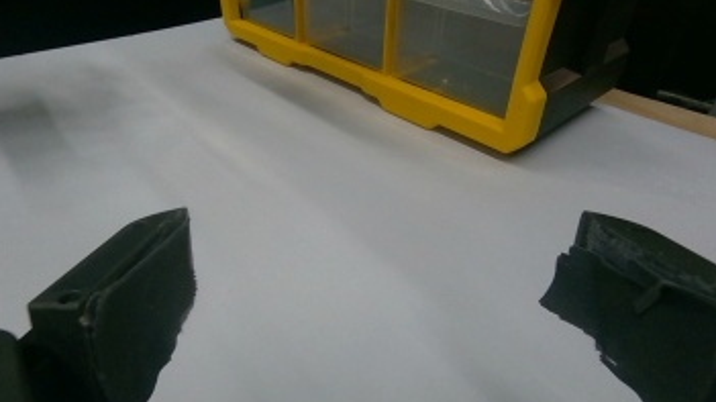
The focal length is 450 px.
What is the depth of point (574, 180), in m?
0.29
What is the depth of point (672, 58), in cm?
144.6
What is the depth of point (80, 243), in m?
0.26
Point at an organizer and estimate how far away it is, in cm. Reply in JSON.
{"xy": [482, 49], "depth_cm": 29.9}
